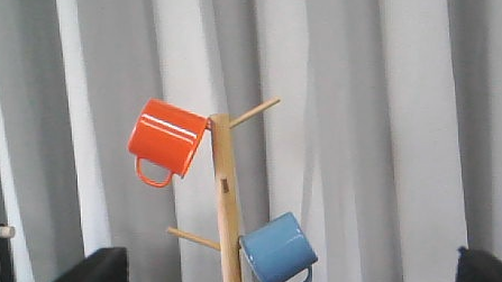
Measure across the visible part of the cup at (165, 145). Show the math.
Actual span ≈ 6.9 cm
Endpoints: (132, 132), (192, 157)
Span in pixels = √((192 − 132)² + (157 − 132)²) = 65 px
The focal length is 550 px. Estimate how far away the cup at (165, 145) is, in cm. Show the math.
Distance from the camera = focal length × actual span / span in pixels = 550 × 6.9 / 65 = 58.4 cm
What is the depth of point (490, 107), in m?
0.747
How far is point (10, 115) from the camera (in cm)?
76.9
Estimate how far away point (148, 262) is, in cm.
84.5
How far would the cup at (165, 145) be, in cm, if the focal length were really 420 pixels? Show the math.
Distance from the camera = focal length × actual span / span in pixels = 420 × 6.9 / 65 = 44.6 cm
